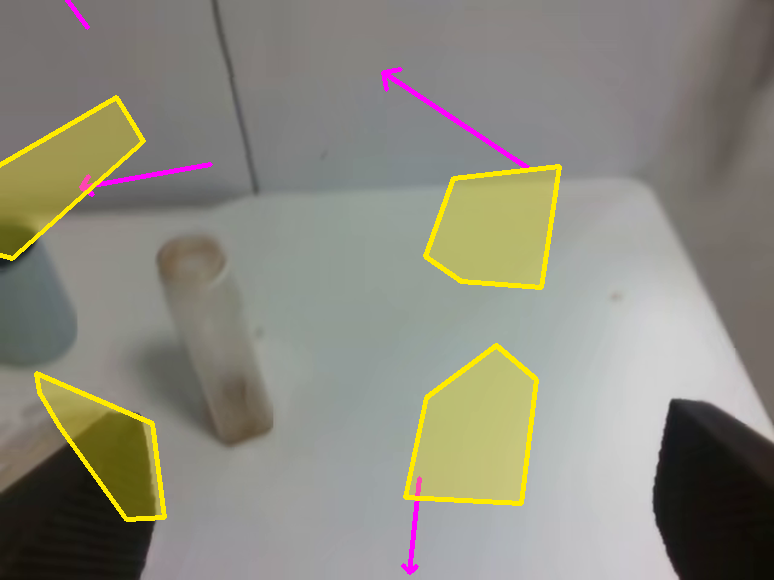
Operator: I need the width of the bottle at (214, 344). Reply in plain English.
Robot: The bottle at (214, 344) has a width of 3.9 cm.
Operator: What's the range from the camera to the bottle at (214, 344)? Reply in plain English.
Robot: In this image, the depth of the bottle at (214, 344) is roughly 43.9 cm.
